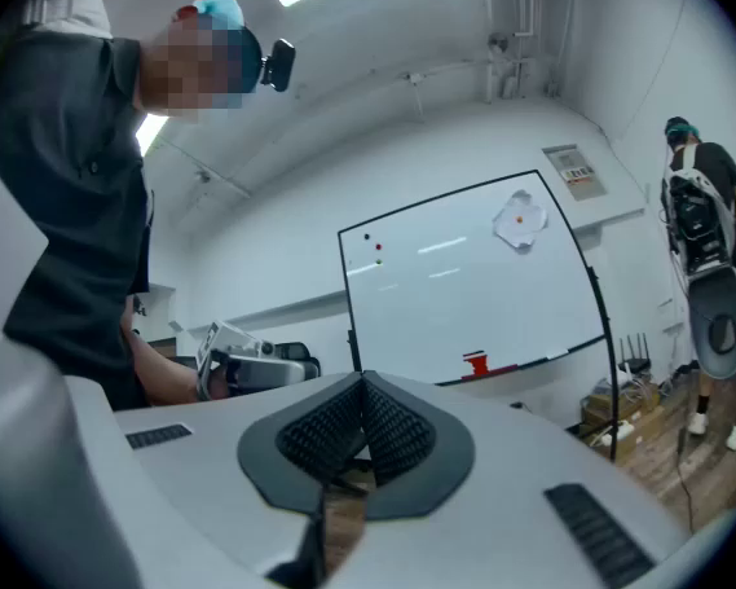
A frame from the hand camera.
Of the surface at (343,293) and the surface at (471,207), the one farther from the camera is the surface at (343,293).
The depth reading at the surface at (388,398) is 0.09 meters.
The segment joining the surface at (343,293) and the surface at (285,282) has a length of 0.63 meters.
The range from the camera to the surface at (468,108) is 1.36 meters.
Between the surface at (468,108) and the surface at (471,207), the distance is 1.60 meters.
